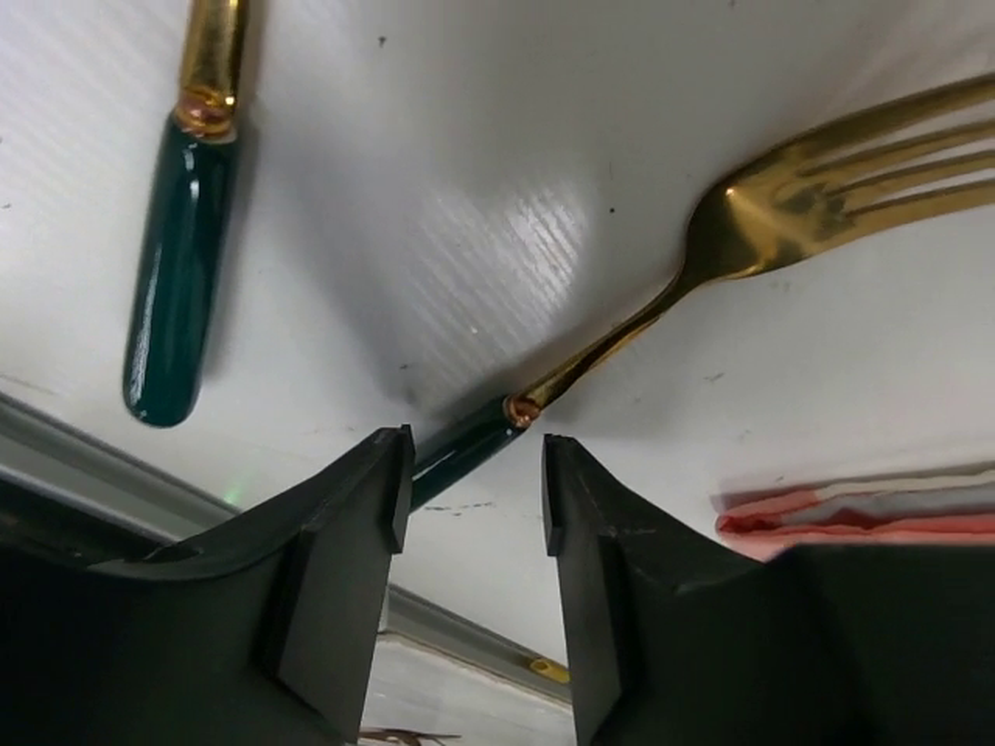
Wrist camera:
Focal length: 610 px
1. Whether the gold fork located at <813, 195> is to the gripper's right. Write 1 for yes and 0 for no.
1
